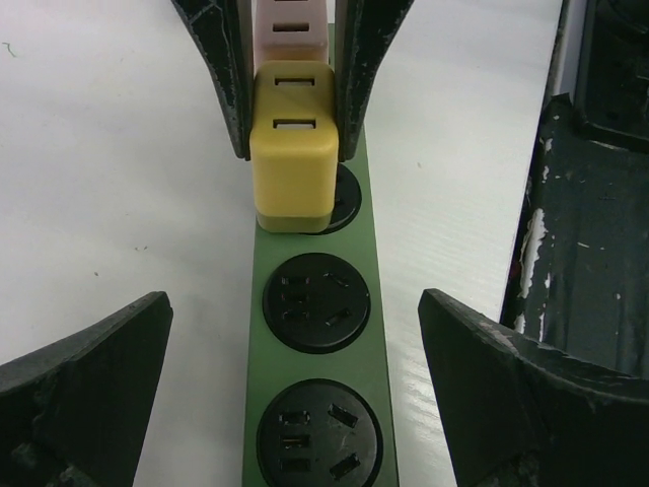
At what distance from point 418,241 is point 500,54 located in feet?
0.456

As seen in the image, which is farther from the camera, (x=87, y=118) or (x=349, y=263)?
(x=87, y=118)

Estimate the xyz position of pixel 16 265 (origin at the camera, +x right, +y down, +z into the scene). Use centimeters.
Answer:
(-14.1, 1.0, 19.2)

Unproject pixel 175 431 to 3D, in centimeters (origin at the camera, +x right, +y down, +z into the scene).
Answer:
(-5.7, 7.2, 16.4)

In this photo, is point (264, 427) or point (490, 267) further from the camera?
point (490, 267)

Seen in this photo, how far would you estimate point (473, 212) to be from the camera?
21.2 centimetres

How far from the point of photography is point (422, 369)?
0.585 ft

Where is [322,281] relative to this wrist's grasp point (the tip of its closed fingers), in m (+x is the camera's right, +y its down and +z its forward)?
(0.009, -0.006, 0.003)

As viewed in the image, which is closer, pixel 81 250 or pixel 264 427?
pixel 264 427

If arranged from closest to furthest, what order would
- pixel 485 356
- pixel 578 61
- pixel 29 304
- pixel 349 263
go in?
pixel 485 356
pixel 349 263
pixel 29 304
pixel 578 61

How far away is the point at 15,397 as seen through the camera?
0.066 m

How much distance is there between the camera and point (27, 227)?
20.1cm

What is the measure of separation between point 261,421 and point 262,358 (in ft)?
0.064

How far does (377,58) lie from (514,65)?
0.191 metres

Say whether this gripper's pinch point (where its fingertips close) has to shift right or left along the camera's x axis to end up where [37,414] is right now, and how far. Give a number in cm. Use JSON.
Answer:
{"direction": "left", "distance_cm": 3.8}

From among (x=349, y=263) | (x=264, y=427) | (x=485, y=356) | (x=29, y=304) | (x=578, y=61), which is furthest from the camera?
(x=578, y=61)

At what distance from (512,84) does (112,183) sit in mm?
223

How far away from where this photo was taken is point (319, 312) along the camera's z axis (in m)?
0.146

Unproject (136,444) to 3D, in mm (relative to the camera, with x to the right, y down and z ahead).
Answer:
(-51, 54, 114)

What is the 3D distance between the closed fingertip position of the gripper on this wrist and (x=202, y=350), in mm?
56

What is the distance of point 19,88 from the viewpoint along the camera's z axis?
0.793ft

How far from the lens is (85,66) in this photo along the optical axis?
0.250m

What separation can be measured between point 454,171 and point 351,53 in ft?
0.438

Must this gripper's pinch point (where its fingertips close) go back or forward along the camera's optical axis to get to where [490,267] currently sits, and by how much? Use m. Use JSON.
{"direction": "forward", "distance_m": 0.051}

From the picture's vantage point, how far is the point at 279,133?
0.124 metres

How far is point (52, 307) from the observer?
184 millimetres

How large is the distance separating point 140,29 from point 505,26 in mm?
225
